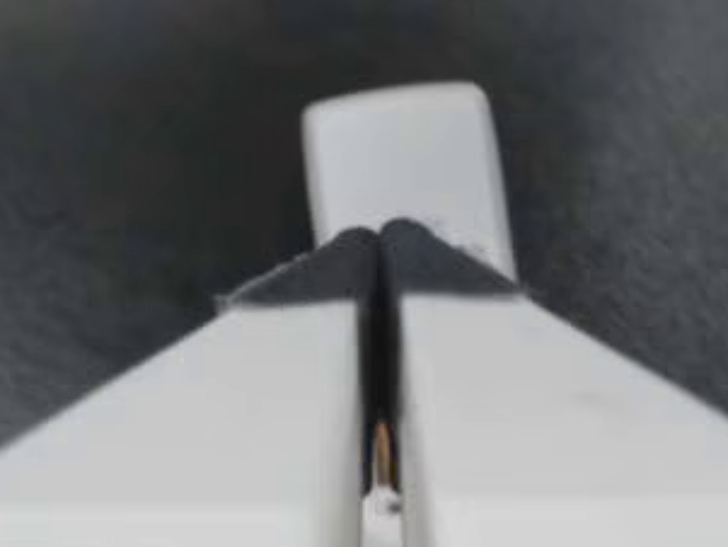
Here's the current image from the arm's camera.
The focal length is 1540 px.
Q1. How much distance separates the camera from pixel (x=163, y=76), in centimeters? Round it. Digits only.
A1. 42

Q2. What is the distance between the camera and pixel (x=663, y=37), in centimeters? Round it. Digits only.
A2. 42

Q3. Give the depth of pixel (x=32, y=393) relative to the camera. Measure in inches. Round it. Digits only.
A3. 15

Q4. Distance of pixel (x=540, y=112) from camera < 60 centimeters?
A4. yes

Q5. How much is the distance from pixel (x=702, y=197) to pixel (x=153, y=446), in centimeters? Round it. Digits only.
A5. 33

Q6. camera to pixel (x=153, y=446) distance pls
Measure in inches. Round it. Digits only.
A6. 3

